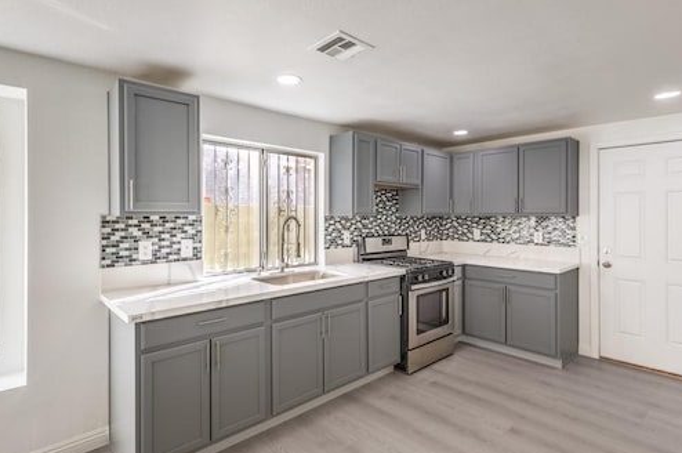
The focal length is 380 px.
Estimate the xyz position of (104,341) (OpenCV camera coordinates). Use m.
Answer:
(-1.43, 0.70, 2.24)

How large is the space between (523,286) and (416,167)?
1556 millimetres

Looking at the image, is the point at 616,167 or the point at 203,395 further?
the point at 616,167

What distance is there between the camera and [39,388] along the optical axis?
2.01 m

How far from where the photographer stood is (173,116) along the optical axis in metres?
2.26

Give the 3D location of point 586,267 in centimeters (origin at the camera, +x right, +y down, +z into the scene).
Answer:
(240, 40, 385)

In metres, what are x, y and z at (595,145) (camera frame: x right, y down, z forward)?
(2.43, -0.78, 3.75)

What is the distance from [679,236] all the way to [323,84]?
325cm

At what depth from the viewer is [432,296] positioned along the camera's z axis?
143 inches

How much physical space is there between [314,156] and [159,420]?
8.15ft

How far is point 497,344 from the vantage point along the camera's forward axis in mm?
3879

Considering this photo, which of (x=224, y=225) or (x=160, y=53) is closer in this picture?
(x=160, y=53)

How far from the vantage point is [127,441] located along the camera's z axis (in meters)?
1.94

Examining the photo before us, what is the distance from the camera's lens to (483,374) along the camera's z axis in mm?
3331

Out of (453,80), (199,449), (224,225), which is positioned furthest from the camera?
(224,225)

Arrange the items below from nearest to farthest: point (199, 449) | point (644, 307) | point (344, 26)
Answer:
point (344, 26) < point (199, 449) < point (644, 307)

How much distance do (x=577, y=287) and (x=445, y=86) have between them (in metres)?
2.58

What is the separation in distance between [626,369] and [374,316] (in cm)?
238

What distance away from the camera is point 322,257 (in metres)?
3.61

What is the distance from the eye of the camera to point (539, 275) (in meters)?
3.56

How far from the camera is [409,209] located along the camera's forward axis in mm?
4218

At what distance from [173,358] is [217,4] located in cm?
169

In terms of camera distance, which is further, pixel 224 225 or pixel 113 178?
pixel 224 225
